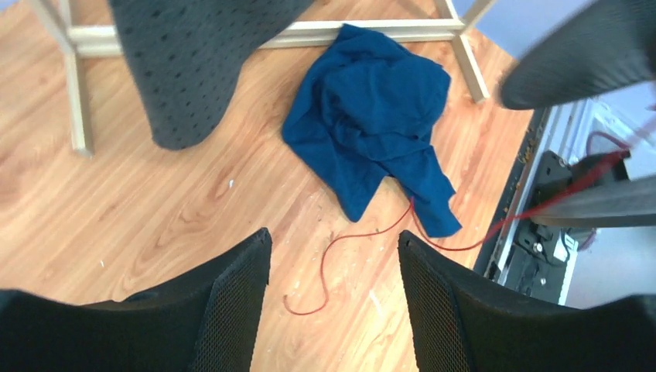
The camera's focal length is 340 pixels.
**How far the fingers are from the blue cloth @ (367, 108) in centimetres? Number only.**
33.3

**How far ahead, along the approach direction, is the dark dotted cushion @ (189, 39) from the gripper fingers in centimetres? Number only.**
17.4

**Need the left-right offset of the dark dotted cushion @ (189, 39) wrt the fingertips. (Unit: centimetres) Number only. Count right as positive.**
-11.6

